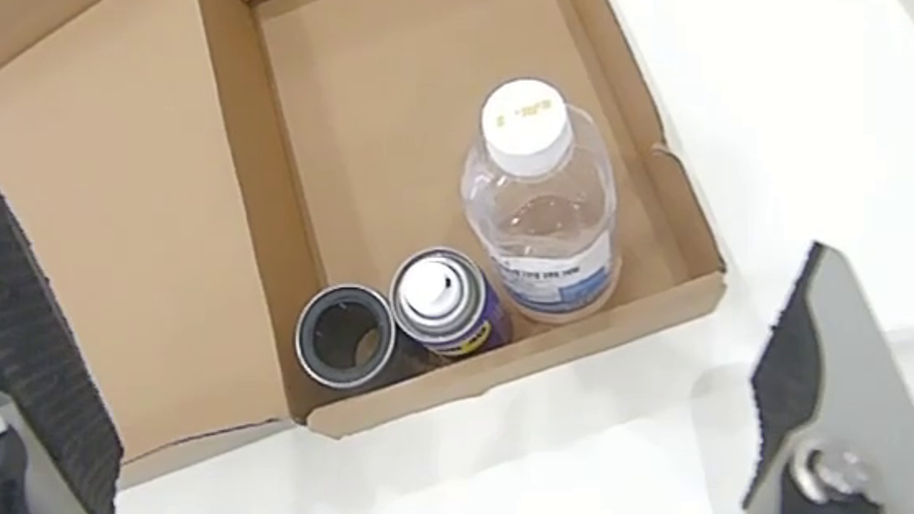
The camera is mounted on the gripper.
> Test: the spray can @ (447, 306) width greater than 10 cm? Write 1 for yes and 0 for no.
0
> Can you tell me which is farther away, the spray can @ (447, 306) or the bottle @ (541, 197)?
The spray can.
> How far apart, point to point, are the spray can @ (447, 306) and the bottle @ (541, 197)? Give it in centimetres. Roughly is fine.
7 cm.
